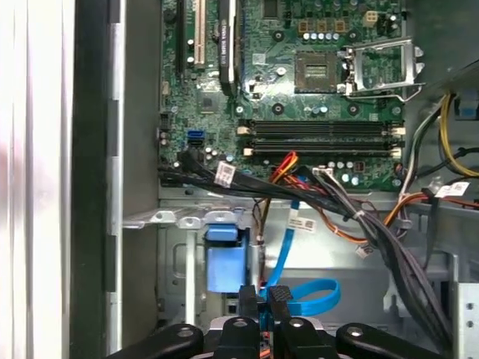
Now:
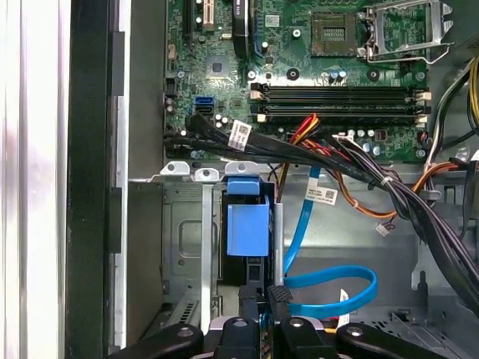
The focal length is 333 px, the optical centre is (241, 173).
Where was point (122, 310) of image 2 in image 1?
[117, 340]
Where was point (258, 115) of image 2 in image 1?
[245, 149]
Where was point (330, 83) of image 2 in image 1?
[312, 117]
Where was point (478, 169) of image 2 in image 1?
[440, 206]
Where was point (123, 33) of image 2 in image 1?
[117, 101]
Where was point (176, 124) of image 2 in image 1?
[170, 155]
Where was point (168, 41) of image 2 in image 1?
[162, 78]
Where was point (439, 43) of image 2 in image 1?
[412, 82]
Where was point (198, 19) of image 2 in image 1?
[190, 59]
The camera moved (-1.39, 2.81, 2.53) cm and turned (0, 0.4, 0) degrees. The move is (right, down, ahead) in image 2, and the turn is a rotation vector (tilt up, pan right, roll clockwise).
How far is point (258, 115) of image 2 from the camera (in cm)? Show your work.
In image 1: (245, 149)
Lens distortion: small
Without the rotation = (245, 149) rotated by (0, -0.4, 0) degrees = (243, 149)
Disparity in y = 149 - 115 = 34 px
Pixels from centre = 149 - 173 = -24 px
Depth = (focal length * move down - pixels from centre * move ahead) / disparity = (333 * 2.81 - (-24) * 2.53) / 34 = (935.73 - (-60.72)) / 34 = 996.45 / 34 = 29.3 cm
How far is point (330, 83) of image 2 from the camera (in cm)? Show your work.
In image 1: (312, 117)
Lens distortion: small
Without the rotation = (312, 117) rotated by (0, -0.4, 0) degrees = (310, 117)
Disparity in y = 117 - 83 = 34 px
Pixels from centre = 117 - 173 = -56 px
Depth = (focal length * move down - pixels from centre * move ahead) / disparity = (333 * 2.81 - (-56) * 2.53) / 34 = (935.73 - (-141.68)) / 34 = 1077.41 / 34 = 31.7 cm
